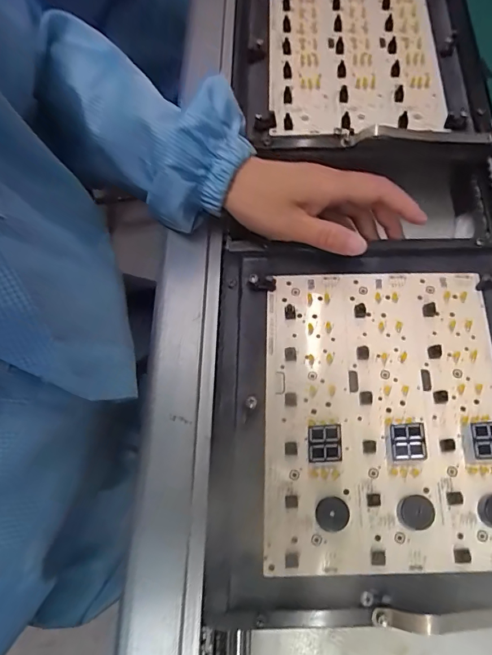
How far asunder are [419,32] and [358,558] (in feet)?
1.637

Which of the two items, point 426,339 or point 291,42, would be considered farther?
point 291,42

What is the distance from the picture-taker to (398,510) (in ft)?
0.773

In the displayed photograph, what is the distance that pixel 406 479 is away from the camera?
24.4 cm

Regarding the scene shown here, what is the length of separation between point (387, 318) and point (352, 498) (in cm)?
13.6

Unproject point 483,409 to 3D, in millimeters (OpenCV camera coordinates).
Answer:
(169, 59, 258)

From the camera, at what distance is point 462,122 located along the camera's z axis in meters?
0.379

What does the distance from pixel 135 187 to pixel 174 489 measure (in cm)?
24.0

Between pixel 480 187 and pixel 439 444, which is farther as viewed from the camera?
pixel 480 187

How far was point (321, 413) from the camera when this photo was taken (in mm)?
274

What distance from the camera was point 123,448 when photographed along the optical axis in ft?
1.349

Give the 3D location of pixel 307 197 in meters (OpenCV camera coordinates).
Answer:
(0.046, -0.087, 0.294)

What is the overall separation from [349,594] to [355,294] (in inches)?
8.29

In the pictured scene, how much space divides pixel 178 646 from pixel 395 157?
0.421 meters

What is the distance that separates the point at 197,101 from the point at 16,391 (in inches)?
8.16

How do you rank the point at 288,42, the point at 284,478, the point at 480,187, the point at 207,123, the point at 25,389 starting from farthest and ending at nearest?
1. the point at 288,42
2. the point at 480,187
3. the point at 207,123
4. the point at 284,478
5. the point at 25,389

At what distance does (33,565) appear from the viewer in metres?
0.224

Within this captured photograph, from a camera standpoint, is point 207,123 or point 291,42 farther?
point 291,42

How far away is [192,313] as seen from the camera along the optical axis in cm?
31.9

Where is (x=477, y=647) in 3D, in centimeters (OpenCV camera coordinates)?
(18.6, 26.0, 27.0)

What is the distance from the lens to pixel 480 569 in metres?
0.213

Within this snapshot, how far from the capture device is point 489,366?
0.272m

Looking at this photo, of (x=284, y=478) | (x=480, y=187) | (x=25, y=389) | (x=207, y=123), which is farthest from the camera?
(x=480, y=187)
